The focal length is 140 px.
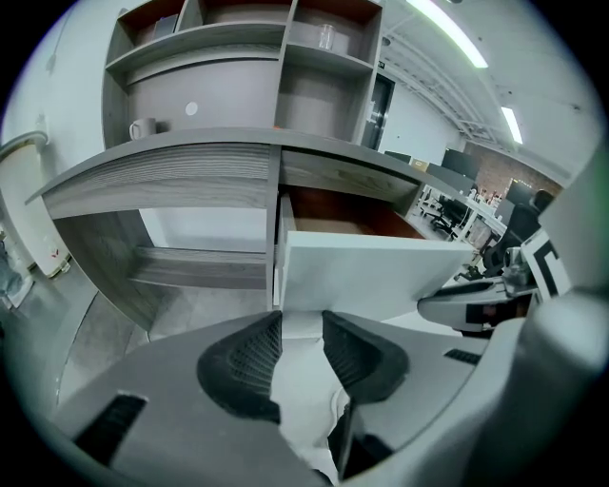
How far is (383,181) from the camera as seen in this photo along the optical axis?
172 mm

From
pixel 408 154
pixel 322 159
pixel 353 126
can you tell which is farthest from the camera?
pixel 408 154

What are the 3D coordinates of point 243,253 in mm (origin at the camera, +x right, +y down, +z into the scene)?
(-229, 41, 523)

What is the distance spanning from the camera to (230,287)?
450mm

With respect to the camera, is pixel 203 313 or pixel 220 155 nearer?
pixel 220 155

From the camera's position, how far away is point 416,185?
0.174 m

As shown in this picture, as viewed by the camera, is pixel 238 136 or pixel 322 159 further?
pixel 322 159

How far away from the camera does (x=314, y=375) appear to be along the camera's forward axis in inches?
18.12

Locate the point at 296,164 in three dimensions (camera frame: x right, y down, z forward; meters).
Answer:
(-0.007, -0.087, 0.147)

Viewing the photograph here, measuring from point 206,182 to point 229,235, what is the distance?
0.375m

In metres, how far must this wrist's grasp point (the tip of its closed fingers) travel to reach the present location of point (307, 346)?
0.593

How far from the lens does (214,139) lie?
8.0 centimetres

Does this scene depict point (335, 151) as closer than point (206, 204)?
Yes

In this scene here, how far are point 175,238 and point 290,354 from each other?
65.3 centimetres

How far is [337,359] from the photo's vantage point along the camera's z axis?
0.287ft

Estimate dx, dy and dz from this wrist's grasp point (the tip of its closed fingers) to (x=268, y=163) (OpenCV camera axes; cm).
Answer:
(-4.3, -13.4, 2.3)

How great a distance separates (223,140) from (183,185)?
9.0 centimetres

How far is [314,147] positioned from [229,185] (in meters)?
0.099

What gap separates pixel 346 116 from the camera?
0.391 metres

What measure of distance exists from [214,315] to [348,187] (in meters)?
0.800

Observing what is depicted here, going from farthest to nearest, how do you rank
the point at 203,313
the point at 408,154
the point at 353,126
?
the point at 408,154 > the point at 203,313 > the point at 353,126

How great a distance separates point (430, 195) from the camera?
2525 millimetres

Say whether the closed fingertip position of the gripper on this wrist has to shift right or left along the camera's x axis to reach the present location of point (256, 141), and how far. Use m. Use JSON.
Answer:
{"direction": "left", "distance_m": 0.041}

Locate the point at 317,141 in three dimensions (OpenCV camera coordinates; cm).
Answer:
(1.1, -7.5, 9.3)

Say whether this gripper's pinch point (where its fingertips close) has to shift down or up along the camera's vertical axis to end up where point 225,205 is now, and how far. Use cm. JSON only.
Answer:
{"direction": "up", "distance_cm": 9.7}

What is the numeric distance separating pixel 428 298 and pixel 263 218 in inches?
17.65

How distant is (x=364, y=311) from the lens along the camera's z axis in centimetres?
12.3
